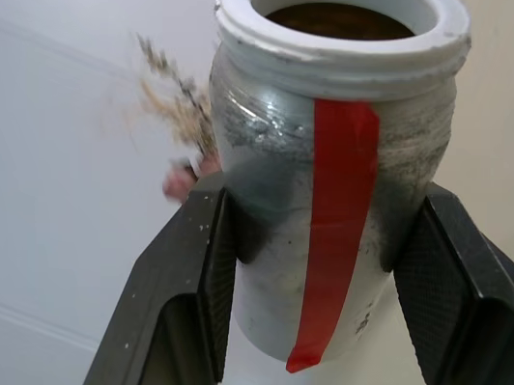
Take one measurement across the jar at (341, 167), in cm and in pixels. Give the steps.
Actual size ≈ 3.8 cm
Endpoints: (222, 158), (434, 174)
Apparent size = sqrt((434 - 222)^2 + (174 - 158)^2) = 213 px
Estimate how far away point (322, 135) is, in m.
0.058
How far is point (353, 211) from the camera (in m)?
0.066
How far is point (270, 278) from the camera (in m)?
0.082
